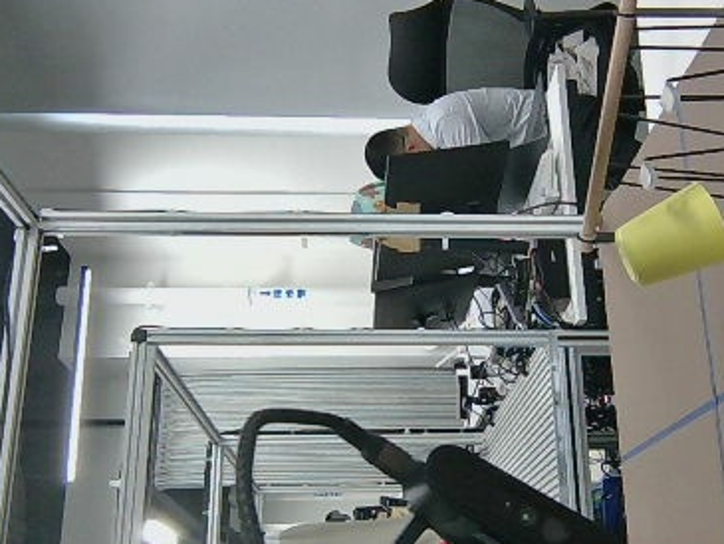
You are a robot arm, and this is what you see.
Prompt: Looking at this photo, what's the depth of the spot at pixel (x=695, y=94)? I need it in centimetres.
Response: 106.3 cm

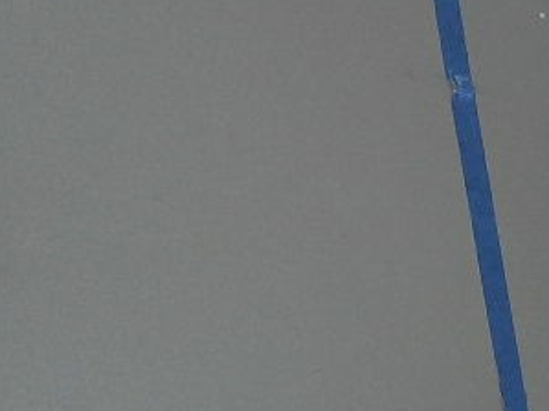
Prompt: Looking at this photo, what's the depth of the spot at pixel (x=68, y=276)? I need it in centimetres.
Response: 35.7 cm

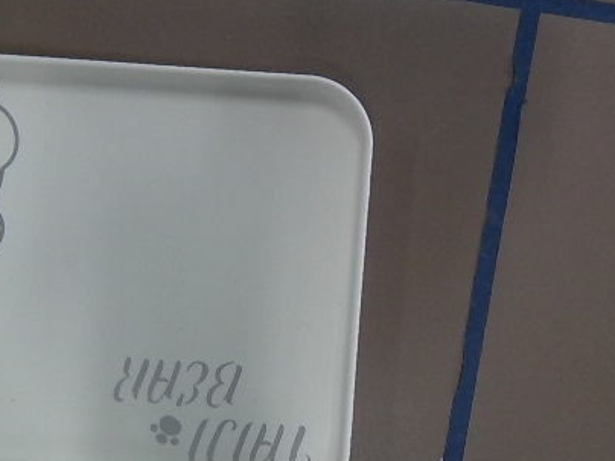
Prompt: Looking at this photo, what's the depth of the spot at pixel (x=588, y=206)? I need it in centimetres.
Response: 36.1 cm

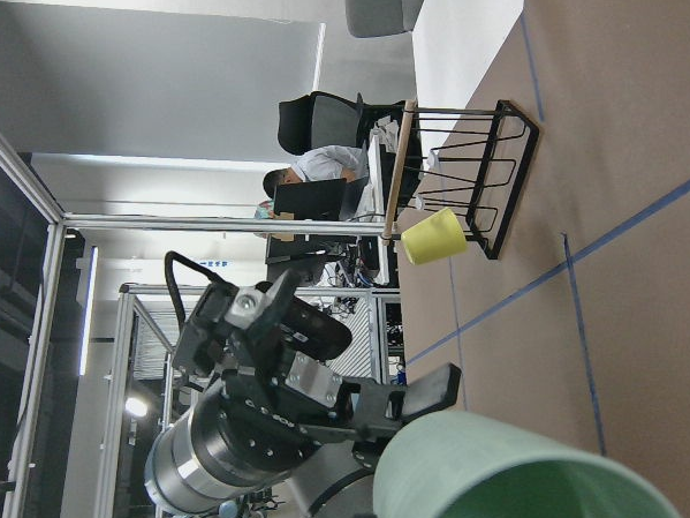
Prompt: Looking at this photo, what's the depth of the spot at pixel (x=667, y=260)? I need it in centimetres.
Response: 51.1 cm

